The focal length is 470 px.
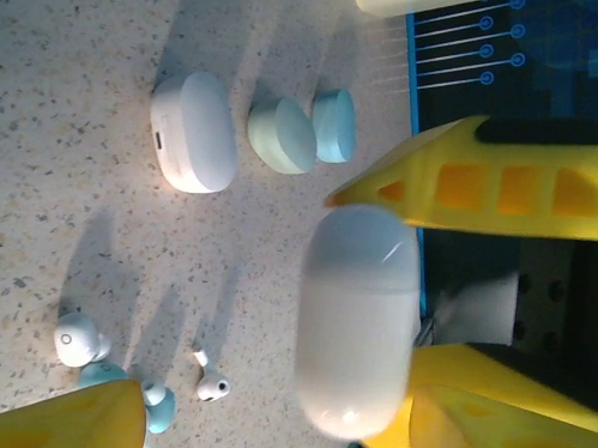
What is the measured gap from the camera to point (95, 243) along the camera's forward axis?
197 mm

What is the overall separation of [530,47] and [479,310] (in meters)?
0.385

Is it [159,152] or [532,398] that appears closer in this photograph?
[532,398]

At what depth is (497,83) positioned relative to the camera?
67.0 cm

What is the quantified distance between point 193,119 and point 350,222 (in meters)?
0.154

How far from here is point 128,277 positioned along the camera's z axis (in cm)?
21.4

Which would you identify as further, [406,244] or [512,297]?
[512,297]

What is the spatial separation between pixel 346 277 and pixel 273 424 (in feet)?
0.945

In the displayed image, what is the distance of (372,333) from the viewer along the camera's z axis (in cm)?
7.7

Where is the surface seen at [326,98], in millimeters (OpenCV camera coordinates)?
(22, -100, 377)

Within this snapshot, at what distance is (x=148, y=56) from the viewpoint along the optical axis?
8.85 inches

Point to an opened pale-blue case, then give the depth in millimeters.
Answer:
(295,137), 307 millimeters

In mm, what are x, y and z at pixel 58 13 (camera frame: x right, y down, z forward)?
(-96, -84, 182)

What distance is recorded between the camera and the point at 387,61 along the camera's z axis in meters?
0.562

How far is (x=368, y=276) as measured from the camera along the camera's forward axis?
7.7 centimetres

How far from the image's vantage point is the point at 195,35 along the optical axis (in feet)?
0.842

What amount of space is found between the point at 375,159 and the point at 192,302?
32.7 cm

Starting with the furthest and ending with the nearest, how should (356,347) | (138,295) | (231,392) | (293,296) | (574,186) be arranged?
(293,296), (231,392), (138,295), (574,186), (356,347)
